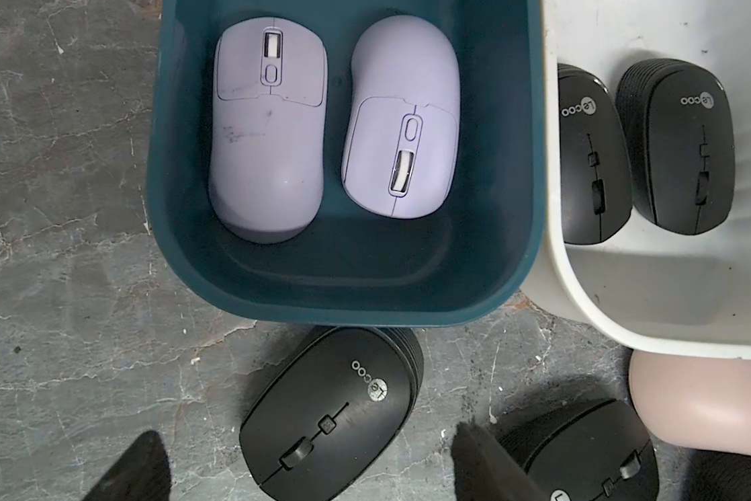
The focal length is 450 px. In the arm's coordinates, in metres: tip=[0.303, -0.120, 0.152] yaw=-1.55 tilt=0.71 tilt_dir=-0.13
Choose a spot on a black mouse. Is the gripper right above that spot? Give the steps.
Black mouse: at (329, 415)
Spot straight below the gripper: (281, 386)
Gap right in the picture ≈ 0.022 m
Gap up in the picture ≈ -0.011 m
Picture right, in the arm's axes = (cos(yaw), sin(yaw)) = (cos(-1.55), sin(-1.55)) = (0.021, -1.000)
Picture up, in the arm's axes = (-sin(yaw), cos(yaw)) = (1.000, 0.021)
Move = gap right × picture right + gap up × picture up = 0.022 × (0.021, -1.000) + (-0.011) × (1.000, 0.021) = (-0.011, -0.022) m
Target = tip + move = (0.303, -0.120) + (-0.011, -0.022) = (0.292, -0.142) m
Distance to move = √((-0.011)² + (-0.022)²) = 0.025 m
Lined up (within 0.02 m)? 0.025 ≥ 0.02, so no
